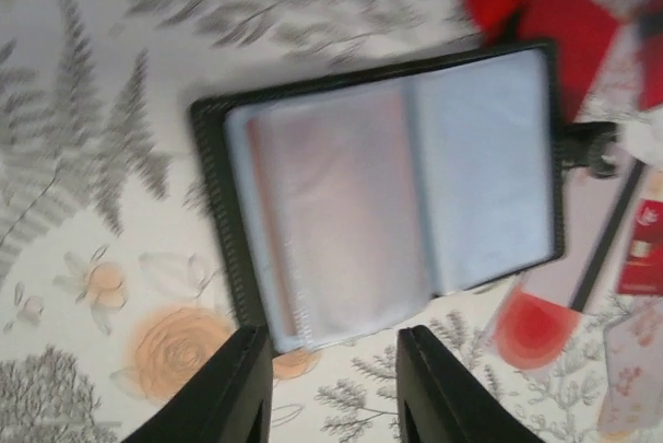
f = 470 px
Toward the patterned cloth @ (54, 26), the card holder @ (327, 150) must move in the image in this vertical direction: up.
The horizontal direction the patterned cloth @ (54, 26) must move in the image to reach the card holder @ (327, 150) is right.
